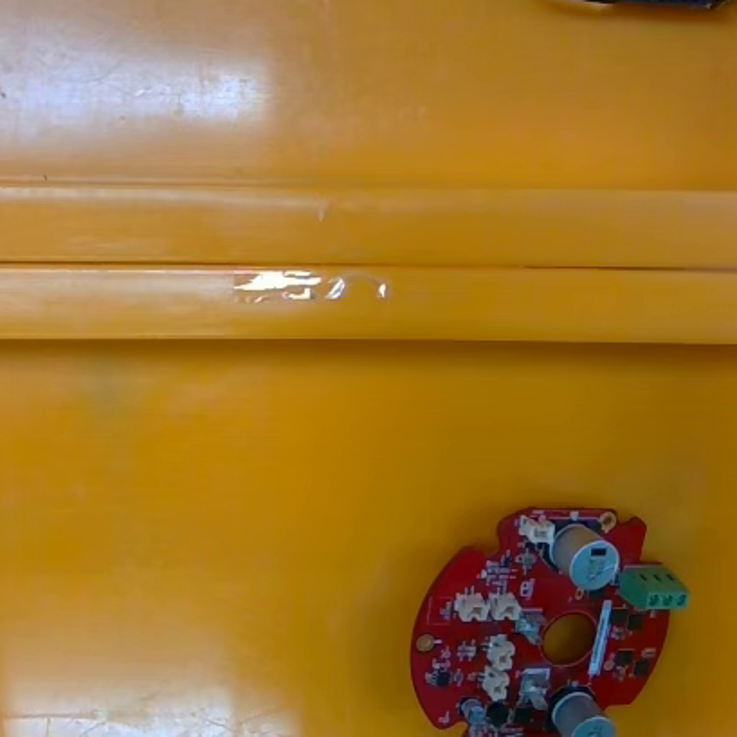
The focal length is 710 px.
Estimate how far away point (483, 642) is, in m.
0.225
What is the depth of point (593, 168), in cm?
20.0
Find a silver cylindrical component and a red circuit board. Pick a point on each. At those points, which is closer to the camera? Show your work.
Silver cylindrical component: pixel (588, 559), depth ≈ 20.5 cm
Red circuit board: pixel (449, 664), depth ≈ 22.6 cm
Comparison: 20.5 < 22.6
Closer to the camera: silver cylindrical component
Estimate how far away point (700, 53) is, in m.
0.193
